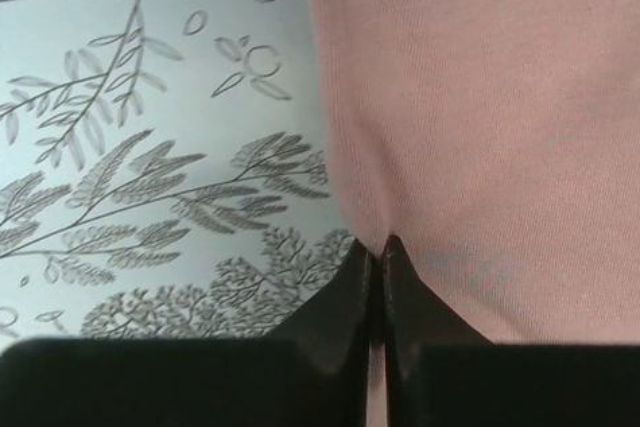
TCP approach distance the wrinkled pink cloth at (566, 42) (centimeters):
3.8
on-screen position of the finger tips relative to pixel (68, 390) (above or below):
above
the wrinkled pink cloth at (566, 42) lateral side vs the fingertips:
right
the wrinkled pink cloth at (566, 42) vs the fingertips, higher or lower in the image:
higher
